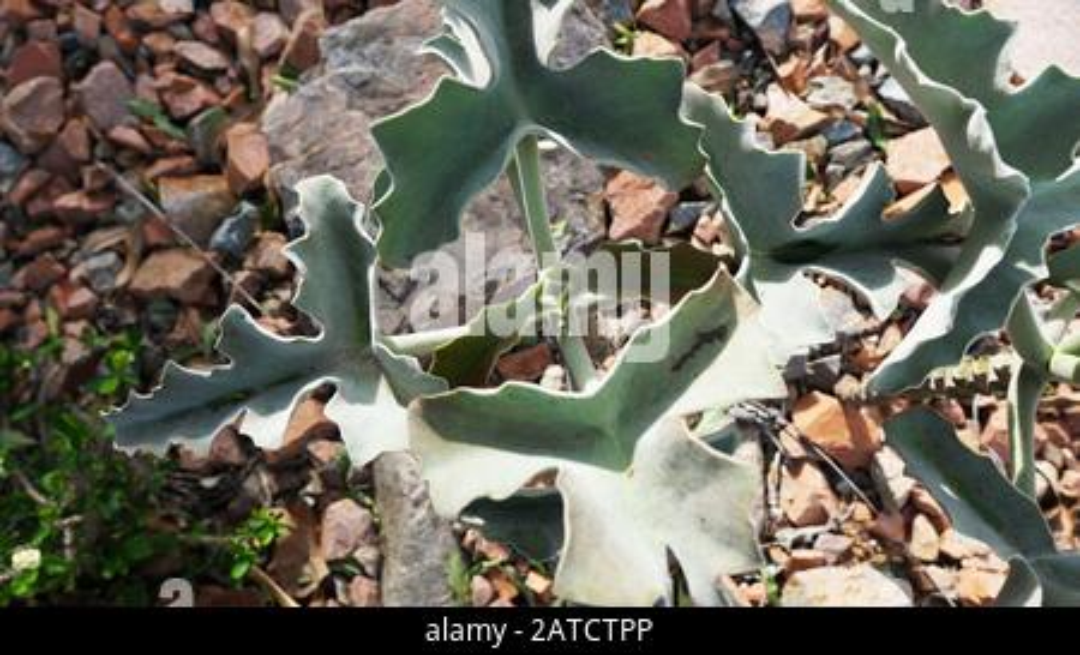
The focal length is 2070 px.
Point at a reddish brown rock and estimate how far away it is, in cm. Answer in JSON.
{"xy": [838, 428], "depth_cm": 86.4}
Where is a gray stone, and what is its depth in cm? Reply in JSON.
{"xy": [411, 536], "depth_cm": 88.2}
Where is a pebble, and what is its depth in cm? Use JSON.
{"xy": [106, 94], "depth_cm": 100.0}
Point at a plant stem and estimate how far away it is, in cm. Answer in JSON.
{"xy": [548, 250], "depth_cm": 71.5}
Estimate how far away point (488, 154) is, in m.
0.676
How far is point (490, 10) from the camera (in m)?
0.668
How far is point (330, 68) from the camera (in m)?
0.965
